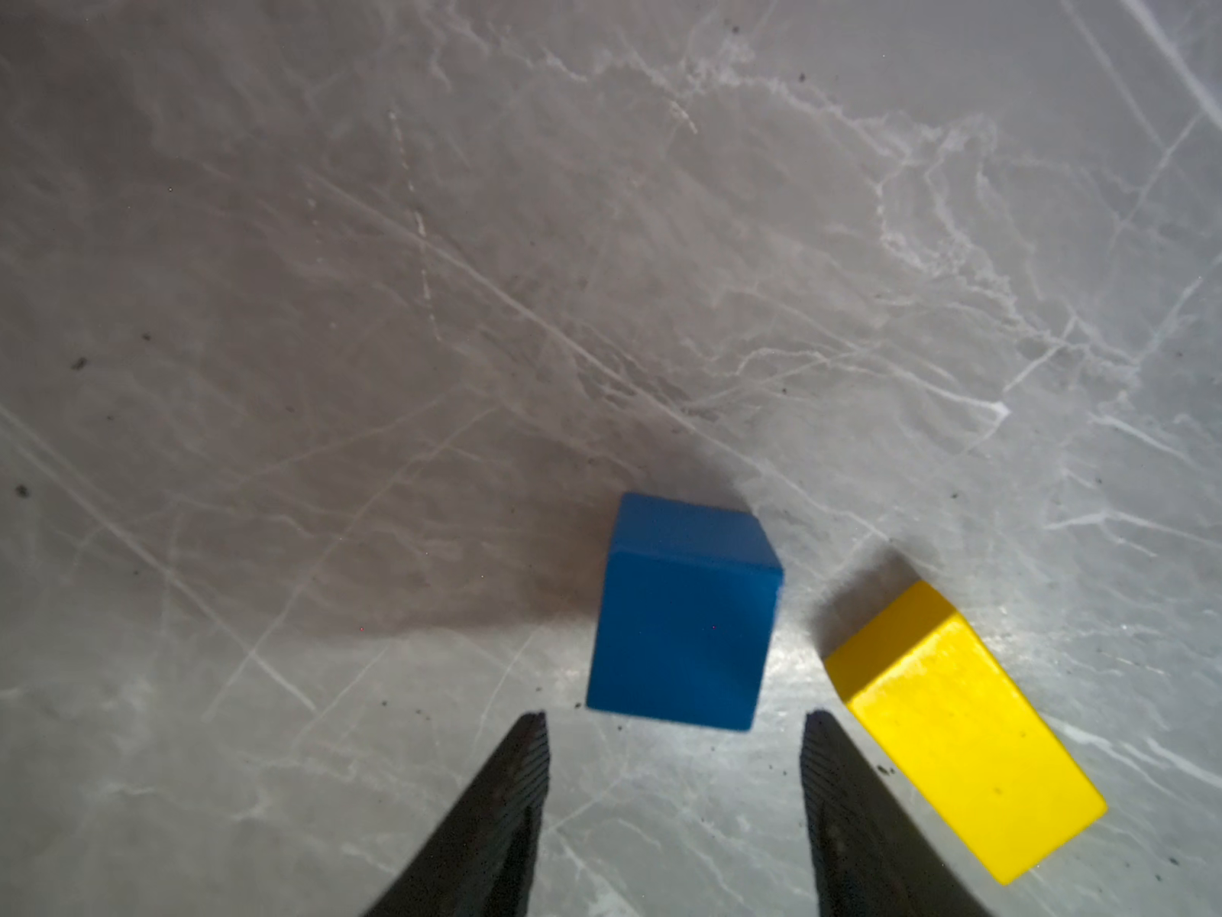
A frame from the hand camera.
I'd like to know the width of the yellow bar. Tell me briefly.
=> The yellow bar: about 3.0 cm.
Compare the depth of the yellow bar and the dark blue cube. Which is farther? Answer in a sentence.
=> The more distant is the yellow bar.
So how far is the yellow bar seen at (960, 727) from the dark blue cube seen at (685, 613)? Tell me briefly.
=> About 6.9 cm.
